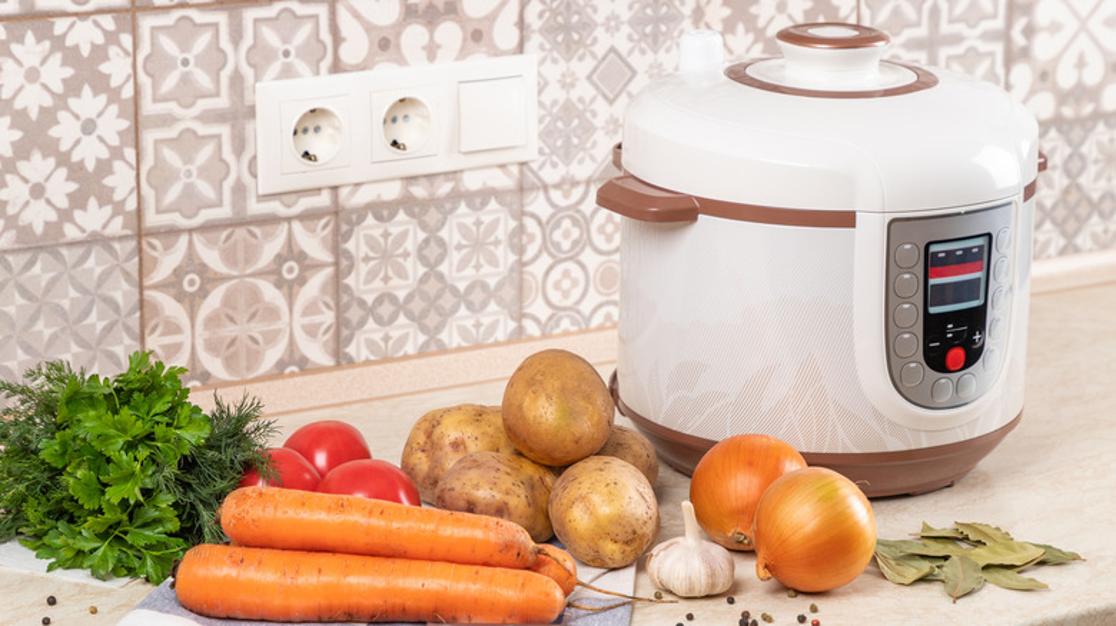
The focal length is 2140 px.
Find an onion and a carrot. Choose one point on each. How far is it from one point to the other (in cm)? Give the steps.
Onion: at (813, 530), depth ≈ 124.9 cm
Carrot: at (371, 528), depth ≈ 126.0 cm
Offset in the image plane ≈ 26.0 cm
Depth offset = 126.0 - 124.9 = 1.1 cm
Straight-line distance = √(offset in the image plane² + depth offset²) = √(26.0² + 1.1²) = 26.0 cm
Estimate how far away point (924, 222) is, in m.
1.313
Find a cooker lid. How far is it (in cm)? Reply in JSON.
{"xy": [829, 129], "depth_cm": 131.2}
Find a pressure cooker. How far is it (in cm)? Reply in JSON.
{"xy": [824, 259], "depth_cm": 131.6}
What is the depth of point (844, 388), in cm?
134.0
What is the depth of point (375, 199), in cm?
157.9
